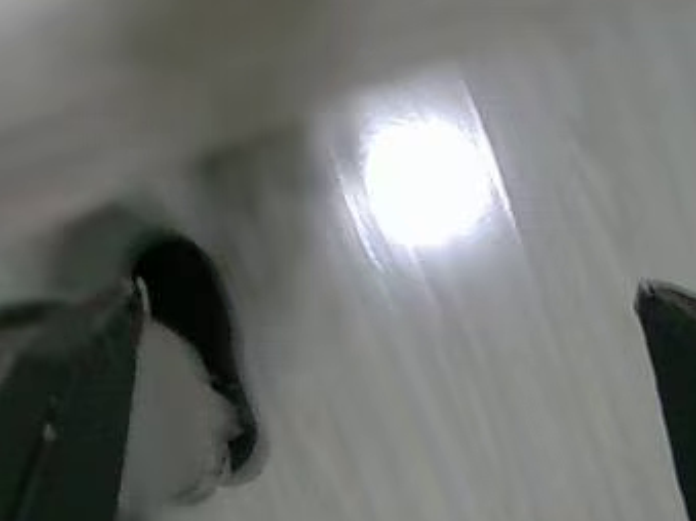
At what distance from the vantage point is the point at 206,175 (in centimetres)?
60.5

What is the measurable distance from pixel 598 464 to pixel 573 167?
0.753 ft

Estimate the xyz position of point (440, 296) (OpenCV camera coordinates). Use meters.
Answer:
(0.069, 0.026, 0.632)

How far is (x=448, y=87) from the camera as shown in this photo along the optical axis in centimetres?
61.5

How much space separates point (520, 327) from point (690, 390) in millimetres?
550

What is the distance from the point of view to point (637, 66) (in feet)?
2.07

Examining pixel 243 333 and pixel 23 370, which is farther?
pixel 243 333

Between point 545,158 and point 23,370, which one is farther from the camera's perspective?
point 545,158

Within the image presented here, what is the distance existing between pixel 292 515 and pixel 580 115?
1.217ft

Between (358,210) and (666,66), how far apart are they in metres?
0.26

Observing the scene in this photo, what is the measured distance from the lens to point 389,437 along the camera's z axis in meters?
0.65

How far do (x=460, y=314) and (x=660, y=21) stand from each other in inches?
10.70

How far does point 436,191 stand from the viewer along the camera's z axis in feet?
2.04

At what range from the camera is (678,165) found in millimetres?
633

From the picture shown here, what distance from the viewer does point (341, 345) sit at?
631 mm

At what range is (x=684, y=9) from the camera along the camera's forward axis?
2.076ft

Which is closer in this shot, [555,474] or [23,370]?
[23,370]

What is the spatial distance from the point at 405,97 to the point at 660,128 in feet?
0.65

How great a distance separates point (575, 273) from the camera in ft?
2.09

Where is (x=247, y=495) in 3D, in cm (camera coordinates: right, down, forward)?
(-7.6, 17.4, 63.2)

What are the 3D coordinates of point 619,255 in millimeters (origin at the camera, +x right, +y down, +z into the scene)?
(204, -5, 634)
